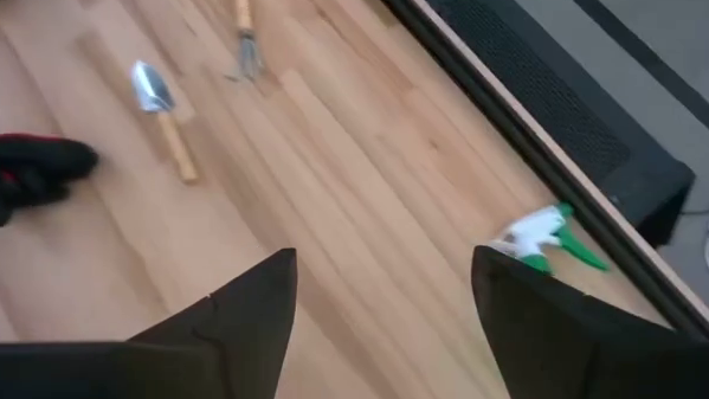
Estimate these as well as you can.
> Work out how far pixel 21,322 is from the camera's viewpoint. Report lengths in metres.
0.383m.
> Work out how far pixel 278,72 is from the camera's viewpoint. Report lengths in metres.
0.436m.
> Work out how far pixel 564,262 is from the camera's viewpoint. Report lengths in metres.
0.383m.
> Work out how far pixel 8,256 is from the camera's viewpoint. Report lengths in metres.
0.398m.
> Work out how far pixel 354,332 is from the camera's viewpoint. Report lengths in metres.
0.373m.
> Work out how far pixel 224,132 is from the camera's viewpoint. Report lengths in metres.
0.422m.
